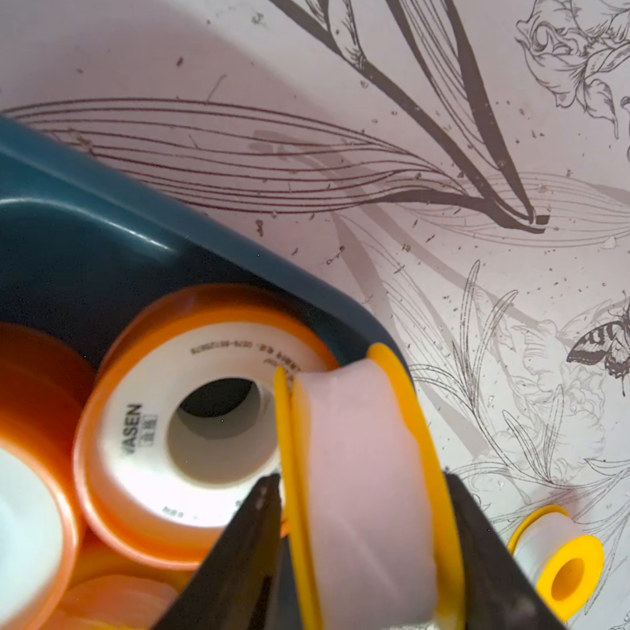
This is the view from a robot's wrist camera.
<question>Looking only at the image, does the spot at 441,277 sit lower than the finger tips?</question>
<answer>No</answer>
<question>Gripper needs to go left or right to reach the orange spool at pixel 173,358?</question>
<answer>Left</answer>
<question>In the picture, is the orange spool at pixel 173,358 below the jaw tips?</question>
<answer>No</answer>
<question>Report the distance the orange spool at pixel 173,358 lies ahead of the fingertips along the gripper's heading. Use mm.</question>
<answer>16 mm</answer>
